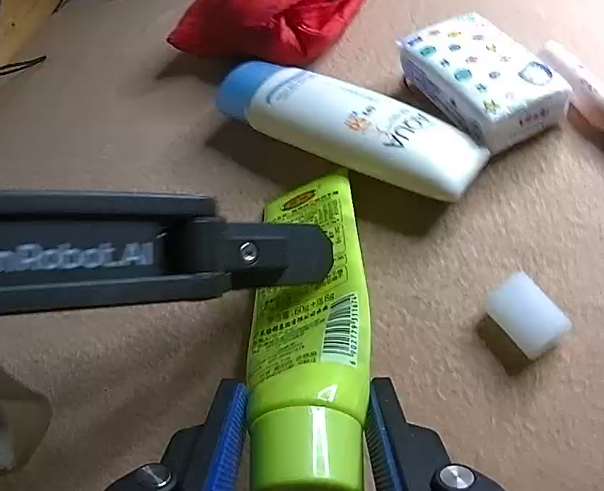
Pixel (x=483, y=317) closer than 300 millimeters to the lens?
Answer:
yep
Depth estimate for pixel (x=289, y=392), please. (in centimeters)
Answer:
10.7
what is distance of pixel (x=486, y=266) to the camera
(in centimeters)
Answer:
17.7
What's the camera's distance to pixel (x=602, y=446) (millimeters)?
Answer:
127
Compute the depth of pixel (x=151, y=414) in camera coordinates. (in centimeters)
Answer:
19.0
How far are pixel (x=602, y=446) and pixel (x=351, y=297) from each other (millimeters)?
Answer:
113
